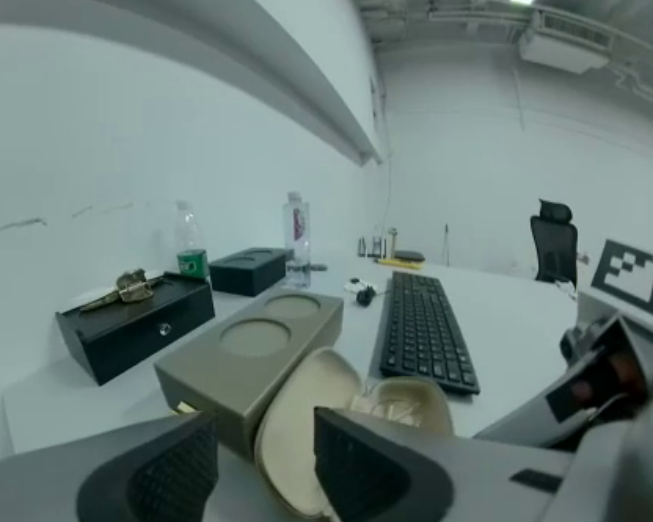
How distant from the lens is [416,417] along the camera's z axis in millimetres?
202

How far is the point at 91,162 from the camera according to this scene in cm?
26.5

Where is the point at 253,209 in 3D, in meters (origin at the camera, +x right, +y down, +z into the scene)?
(-0.232, -0.175, 0.747)

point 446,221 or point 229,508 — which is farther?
point 446,221

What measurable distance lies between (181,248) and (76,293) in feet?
0.75

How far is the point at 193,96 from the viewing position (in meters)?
0.47

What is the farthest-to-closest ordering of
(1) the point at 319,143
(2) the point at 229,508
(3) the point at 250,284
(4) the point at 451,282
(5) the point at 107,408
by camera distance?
1. (1) the point at 319,143
2. (4) the point at 451,282
3. (3) the point at 250,284
4. (5) the point at 107,408
5. (2) the point at 229,508

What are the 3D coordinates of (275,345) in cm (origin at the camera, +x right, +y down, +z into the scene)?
(-5.0, 8.7, 22.7)

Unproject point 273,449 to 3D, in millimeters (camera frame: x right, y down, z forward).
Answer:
(-30, 128, 128)

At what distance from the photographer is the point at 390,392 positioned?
0.22 meters

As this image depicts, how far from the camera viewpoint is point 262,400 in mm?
156

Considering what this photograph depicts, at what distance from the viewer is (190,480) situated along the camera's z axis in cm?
5.5

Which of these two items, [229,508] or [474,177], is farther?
[474,177]

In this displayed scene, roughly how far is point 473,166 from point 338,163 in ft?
6.84

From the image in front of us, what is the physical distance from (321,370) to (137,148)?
50.2 centimetres

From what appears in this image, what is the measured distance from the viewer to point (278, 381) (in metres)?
0.18

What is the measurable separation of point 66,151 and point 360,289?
633 mm

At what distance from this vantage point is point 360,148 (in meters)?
2.22

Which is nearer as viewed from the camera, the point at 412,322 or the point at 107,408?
the point at 107,408

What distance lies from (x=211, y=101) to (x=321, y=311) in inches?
23.83

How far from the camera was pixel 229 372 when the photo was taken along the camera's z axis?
0.18 meters

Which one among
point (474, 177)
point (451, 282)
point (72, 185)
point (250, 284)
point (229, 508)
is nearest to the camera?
point (229, 508)

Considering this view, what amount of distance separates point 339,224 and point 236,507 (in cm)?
177.0
